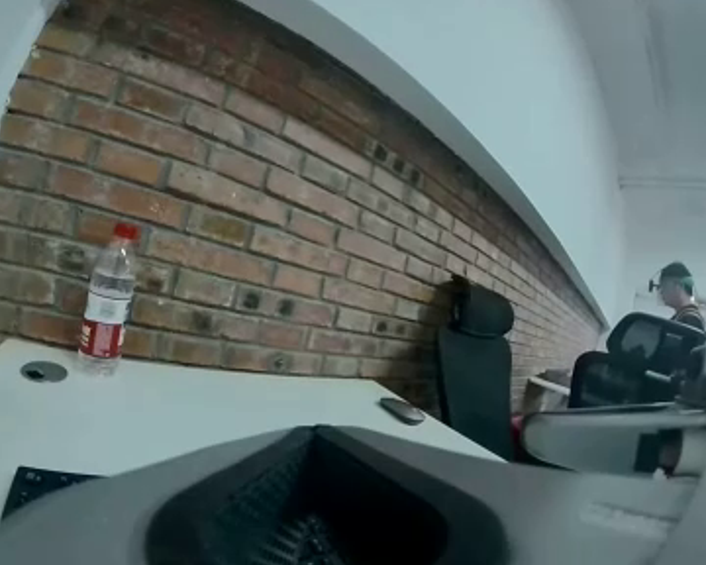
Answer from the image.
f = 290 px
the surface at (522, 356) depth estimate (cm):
159.9
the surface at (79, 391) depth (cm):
27.7
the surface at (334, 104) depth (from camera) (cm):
61.2
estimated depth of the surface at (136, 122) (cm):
37.3
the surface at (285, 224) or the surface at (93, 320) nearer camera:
surface at (93, 320)
